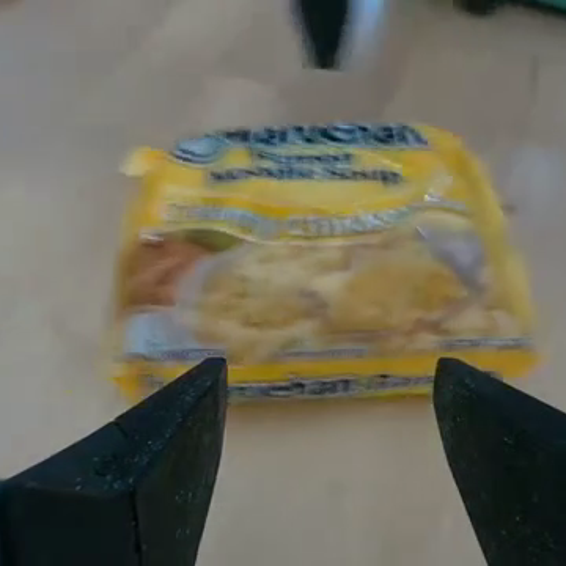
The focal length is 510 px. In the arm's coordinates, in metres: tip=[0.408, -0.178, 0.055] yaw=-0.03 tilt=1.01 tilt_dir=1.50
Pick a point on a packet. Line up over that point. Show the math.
Packet: pixel (324, 260)
Spot straight below the gripper: (302, 470)
Error right in the image ≈ 0.005 m
Error up in the image ≈ 0.054 m
Image right, in the arm's axes = (cos(yaw), sin(yaw)) = (cos(-0.03), sin(-0.03)) = (1.000, -0.030)
Image up, in the arm's axes = (-sin(yaw), cos(yaw)) = (0.030, 1.000)
Move = error right × image right + error up × image up = 0.005 × (1.000, -0.030) + 0.054 × (0.030, 1.000) = (0.007, 0.054) m
New position = tip + move = (0.408, -0.178) + (0.007, 0.054) = (0.415, -0.124) m
Length of the move = √(0.007² + 0.054²) = 0.054 m
Lined up before moving (within 0.02 m)? 0.054 ≥ 0.02, so no
